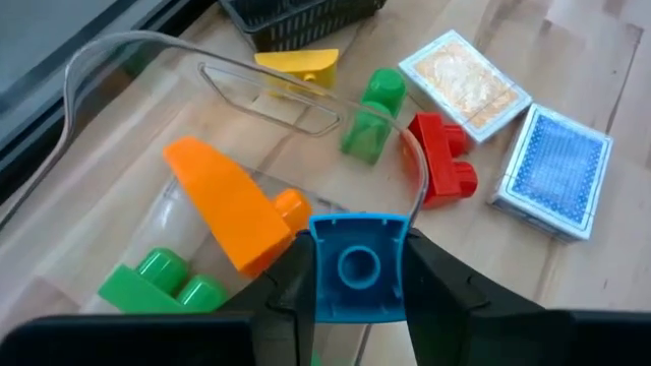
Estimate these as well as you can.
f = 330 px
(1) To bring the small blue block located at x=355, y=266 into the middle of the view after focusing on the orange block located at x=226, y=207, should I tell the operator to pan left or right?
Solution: right
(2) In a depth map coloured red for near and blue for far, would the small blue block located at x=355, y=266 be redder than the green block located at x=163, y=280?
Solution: yes
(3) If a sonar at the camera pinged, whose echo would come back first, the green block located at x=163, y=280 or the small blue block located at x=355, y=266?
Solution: the small blue block
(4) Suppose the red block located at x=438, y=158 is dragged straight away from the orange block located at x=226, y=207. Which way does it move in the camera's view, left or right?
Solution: right
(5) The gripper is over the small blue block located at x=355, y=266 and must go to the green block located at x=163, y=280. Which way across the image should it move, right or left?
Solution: left
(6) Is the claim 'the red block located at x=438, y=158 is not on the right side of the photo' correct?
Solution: no
